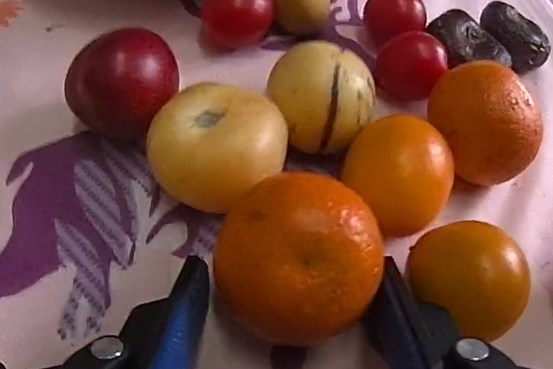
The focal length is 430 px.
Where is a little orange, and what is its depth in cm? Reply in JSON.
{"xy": [300, 246], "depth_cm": 9.7}
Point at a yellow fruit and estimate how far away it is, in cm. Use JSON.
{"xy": [319, 83], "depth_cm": 13.4}
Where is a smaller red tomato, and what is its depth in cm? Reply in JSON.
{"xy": [411, 61], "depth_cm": 16.0}
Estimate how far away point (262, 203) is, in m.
0.104
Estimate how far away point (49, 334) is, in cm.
11.0
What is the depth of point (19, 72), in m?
0.163
